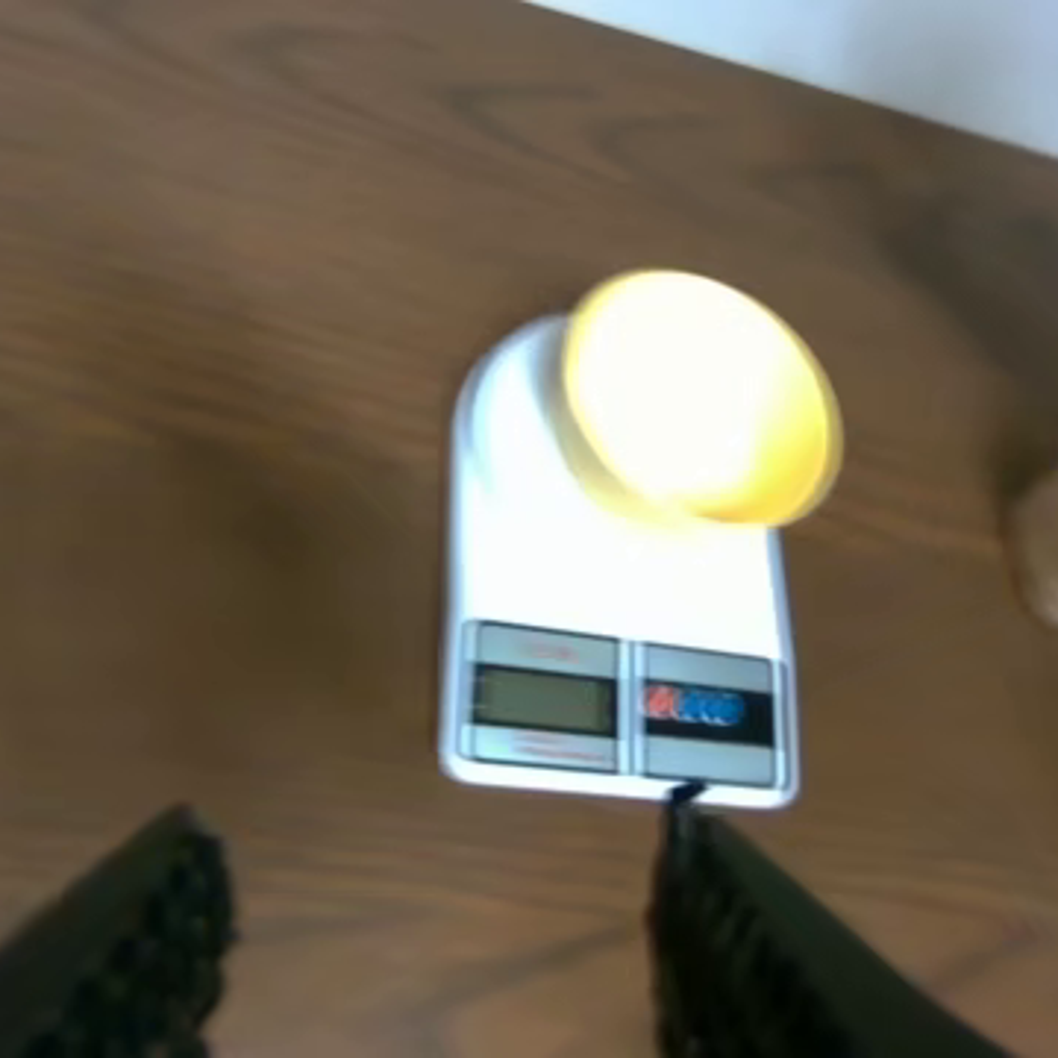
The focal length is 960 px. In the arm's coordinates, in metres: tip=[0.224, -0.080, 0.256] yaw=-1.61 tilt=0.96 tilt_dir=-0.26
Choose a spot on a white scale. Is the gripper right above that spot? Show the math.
White scale: at (618, 621)
Where the gripper would land: (207, 967)
Offset right in the picture: about 0.149 m
Offset up in the picture: about 0.133 m
Picture right, in the arm's axes = (cos(yaw), sin(yaw)) = (cos(-1.61), sin(-1.61)) = (-0.039, -0.999)
Picture up, in the arm's axes = (-sin(yaw), cos(yaw)) = (0.999, -0.039)
Move = offset right * picture right + offset up * picture up = 0.149 * (-0.039, -0.999) + 0.133 * (0.999, -0.039) = (0.127, -0.154) m
Target = tip + move = (0.224, -0.080) + (0.127, -0.154) = (0.351, -0.234) m
Distance to move = sqrt(0.127^2 + (-0.154)^2) = 0.200 m
Lined up (within 0.02 m)? 0.200 >= 0.02, so no
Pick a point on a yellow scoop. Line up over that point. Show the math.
Yellow scoop: at (695, 386)
Where the gripper would land: (207, 967)
Offset right in the picture: about 0.181 m
Offset up in the picture: about 0.237 m
Picture right, in the arm's axes = (cos(yaw), sin(yaw)) = (cos(-1.61), sin(-1.61)) = (-0.039, -0.999)
Picture up, in the arm's axes = (-sin(yaw), cos(yaw)) = (0.999, -0.039)
Move = offset right * picture right + offset up * picture up = 0.181 * (-0.039, -0.999) + 0.237 * (0.999, -0.039) = (0.230, -0.190) m
Target = tip + move = (0.224, -0.080) + (0.230, -0.190) = (0.454, -0.270) m
Distance to move = sqrt(0.230^2 + (-0.190)^2) = 0.298 m
Already lined up (within 0.02 m)? 0.298 >= 0.02, so no
